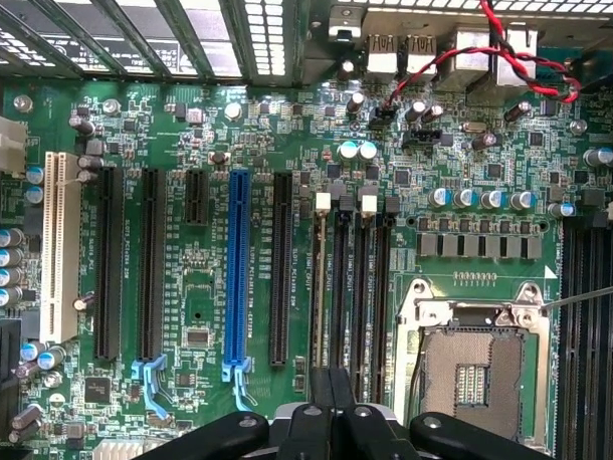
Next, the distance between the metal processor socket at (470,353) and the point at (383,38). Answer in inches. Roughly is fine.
6 inches
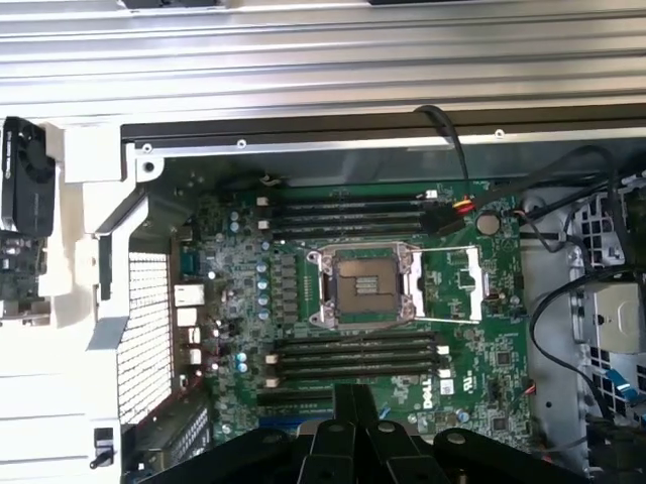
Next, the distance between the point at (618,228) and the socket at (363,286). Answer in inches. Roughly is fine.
8 inches
